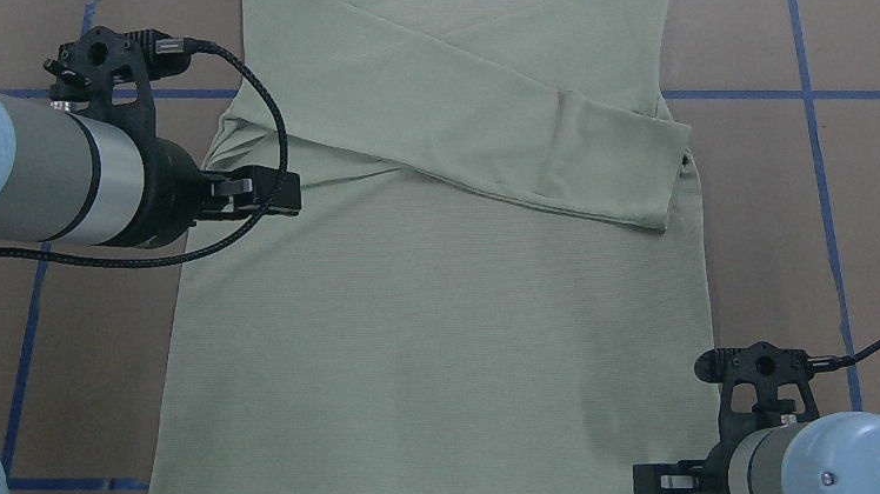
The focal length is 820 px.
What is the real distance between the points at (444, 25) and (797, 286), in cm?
46.6
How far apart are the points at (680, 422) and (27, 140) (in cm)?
61.1
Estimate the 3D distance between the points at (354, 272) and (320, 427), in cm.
15.2
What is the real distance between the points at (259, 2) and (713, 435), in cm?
65.7
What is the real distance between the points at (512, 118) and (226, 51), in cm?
32.5
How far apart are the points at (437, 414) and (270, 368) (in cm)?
16.7
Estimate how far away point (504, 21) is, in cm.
92.8
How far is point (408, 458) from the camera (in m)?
0.763
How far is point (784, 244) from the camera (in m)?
0.845
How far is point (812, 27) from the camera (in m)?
0.933
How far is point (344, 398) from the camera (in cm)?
78.4
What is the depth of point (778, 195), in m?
0.861
